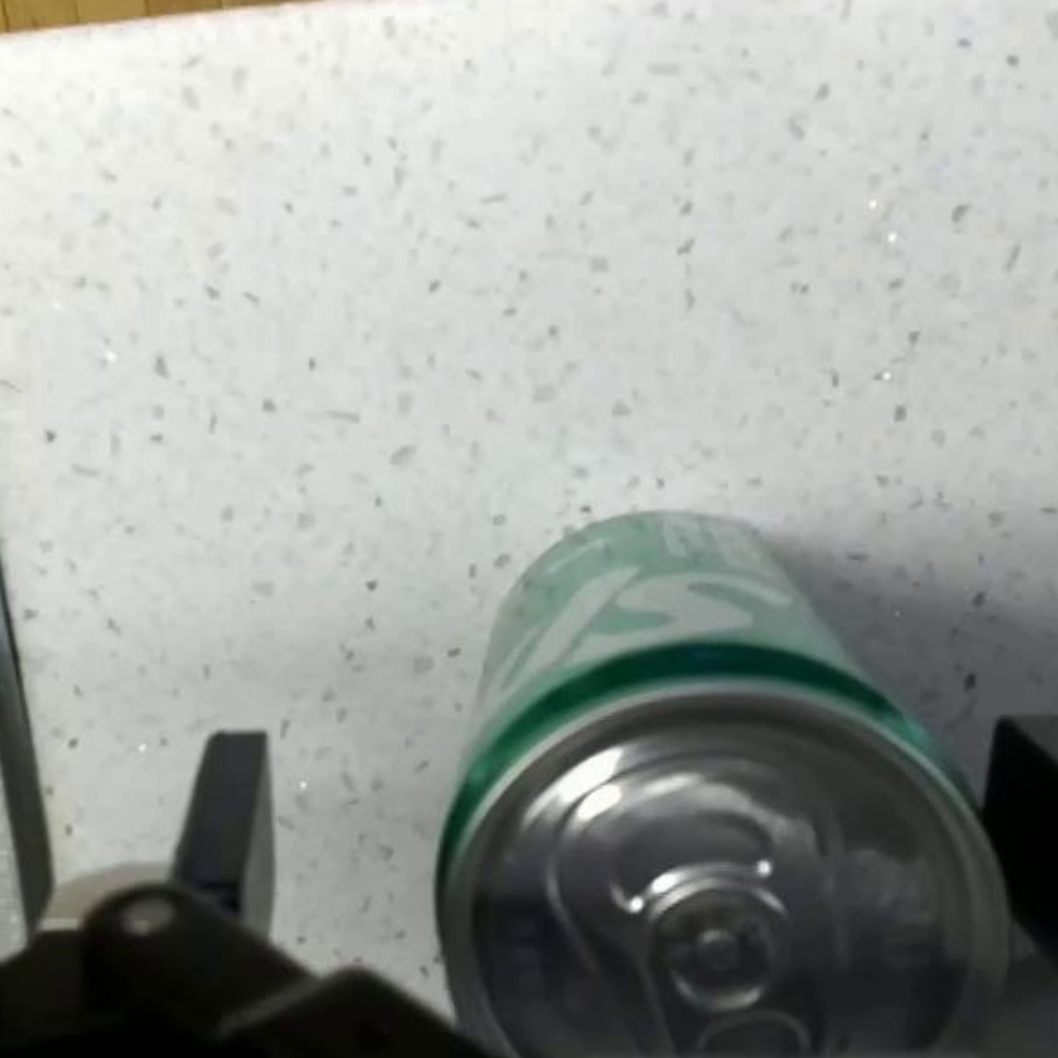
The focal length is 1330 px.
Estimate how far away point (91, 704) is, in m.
0.245
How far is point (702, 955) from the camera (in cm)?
12.9
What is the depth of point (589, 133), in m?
0.210
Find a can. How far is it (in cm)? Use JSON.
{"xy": [718, 866], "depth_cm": 12.8}
